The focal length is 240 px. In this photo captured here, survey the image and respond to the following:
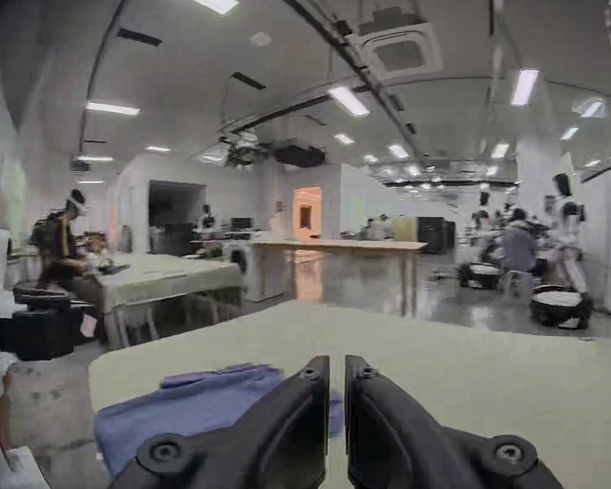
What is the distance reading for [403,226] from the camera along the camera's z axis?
725.6 centimetres

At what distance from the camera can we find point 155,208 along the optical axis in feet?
21.622

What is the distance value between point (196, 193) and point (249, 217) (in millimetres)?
2066

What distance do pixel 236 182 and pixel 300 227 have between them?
9.250ft

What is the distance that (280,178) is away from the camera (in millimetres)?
8454

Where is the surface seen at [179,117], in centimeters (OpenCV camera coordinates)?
(-429.0, -422.6, 654.2)

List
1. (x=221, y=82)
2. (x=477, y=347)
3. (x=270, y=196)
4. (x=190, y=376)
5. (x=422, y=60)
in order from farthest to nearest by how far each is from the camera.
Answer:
(x=270, y=196), (x=221, y=82), (x=422, y=60), (x=477, y=347), (x=190, y=376)

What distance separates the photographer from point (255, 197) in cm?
862.5

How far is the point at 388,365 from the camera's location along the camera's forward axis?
624 mm

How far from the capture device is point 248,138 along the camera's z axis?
7376 millimetres

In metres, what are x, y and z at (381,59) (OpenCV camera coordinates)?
(0.922, -2.542, 2.466)

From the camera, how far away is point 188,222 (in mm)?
7250

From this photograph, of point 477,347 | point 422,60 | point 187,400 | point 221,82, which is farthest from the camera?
point 221,82

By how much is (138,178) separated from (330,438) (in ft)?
24.759

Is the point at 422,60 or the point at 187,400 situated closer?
the point at 187,400

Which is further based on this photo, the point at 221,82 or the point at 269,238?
the point at 221,82

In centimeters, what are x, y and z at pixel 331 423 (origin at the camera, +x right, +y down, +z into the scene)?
(4.4, 37.7, 40.3)

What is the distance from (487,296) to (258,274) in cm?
303.8

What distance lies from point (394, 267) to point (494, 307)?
3.389 meters

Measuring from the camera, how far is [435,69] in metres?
2.418

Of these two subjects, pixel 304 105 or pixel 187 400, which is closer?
pixel 187 400

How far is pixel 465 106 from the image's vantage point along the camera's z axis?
17.622 ft

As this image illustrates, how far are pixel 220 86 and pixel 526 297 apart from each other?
8277 millimetres
